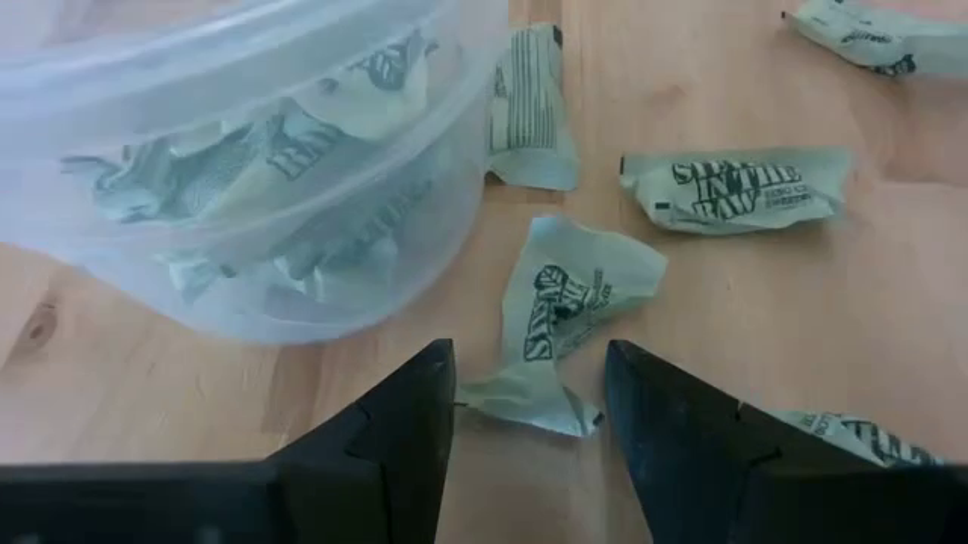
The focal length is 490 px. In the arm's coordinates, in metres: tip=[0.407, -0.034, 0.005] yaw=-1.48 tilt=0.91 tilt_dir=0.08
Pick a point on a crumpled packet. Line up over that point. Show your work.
Crumpled packet: at (563, 309)
Where the gripper would land: (533, 362)
Gap right in the image ≈ 0.007 m
Gap up in the image ≈ 0.011 m
Image right, in the arm's axes = (cos(yaw), sin(yaw)) = (cos(-1.48), sin(-1.48)) = (0.091, -0.996)
Image up, in the arm's axes = (-sin(yaw), cos(yaw)) = (0.996, 0.091)
Move = gap right × image right + gap up × image up = 0.007 × (0.091, -0.996) + 0.011 × (0.996, 0.091) = (0.012, -0.006) m
Target = tip + move = (0.407, -0.034) + (0.012, -0.006) = (0.419, -0.040) m
Distance to move = √(0.012² + (-0.006)²) = 0.013 m
Already lined up (within 0.02 m)? 0.013 < 0.02, so yes
